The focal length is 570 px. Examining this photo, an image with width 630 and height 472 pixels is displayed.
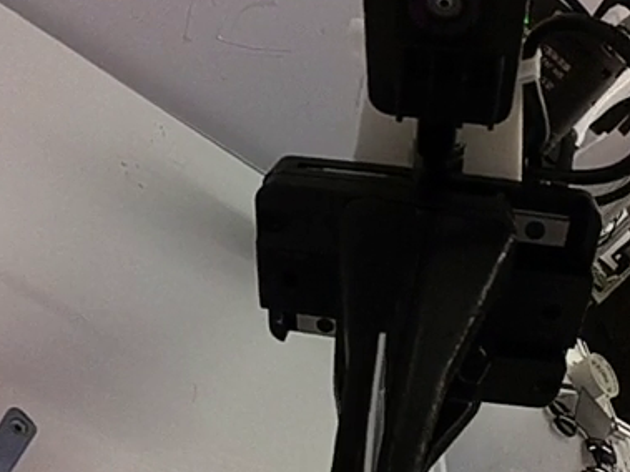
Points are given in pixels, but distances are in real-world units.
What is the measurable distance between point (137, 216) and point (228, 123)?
269mm

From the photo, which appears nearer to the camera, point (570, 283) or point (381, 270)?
point (381, 270)

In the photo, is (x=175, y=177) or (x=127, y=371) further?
(x=175, y=177)

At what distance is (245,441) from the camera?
432mm

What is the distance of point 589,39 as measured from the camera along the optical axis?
185mm

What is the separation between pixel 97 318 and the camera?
42.7 cm

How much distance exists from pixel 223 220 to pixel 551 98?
0.472 m

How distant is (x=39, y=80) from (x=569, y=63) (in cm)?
58.1

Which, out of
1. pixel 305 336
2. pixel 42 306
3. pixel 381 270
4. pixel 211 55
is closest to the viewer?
pixel 381 270

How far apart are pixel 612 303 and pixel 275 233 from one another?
2.016m

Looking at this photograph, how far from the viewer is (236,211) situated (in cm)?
66.0

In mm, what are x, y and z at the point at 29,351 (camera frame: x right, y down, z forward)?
(-205, 82, 366)

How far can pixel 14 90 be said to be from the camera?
548 mm

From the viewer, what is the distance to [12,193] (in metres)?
0.453

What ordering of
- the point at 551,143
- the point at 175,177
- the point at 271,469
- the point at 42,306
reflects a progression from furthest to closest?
the point at 175,177
the point at 271,469
the point at 42,306
the point at 551,143

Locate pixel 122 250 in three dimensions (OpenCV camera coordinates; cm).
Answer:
(-17.6, 1.3, 49.8)

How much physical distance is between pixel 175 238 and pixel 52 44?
1.096ft

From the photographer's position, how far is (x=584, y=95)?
0.196m

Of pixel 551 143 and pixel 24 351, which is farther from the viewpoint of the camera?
pixel 24 351

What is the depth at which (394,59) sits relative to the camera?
0.425 feet

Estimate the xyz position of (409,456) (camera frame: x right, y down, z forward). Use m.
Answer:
(0.017, 0.041, 0.100)

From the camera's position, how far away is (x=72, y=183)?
514 millimetres
